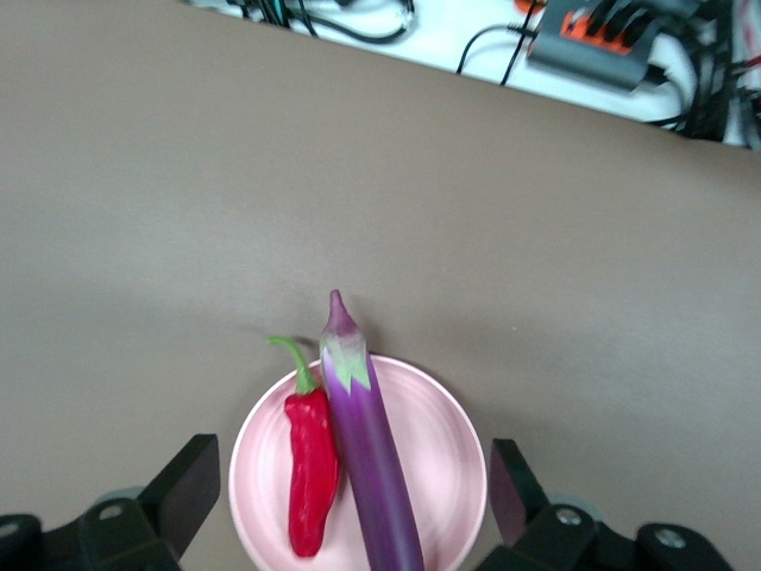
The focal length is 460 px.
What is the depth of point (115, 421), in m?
0.384
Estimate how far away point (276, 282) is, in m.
0.386
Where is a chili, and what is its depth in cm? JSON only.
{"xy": [310, 475], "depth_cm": 34.3}
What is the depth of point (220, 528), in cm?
38.0
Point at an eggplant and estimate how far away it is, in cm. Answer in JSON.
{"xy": [369, 451], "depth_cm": 32.4}
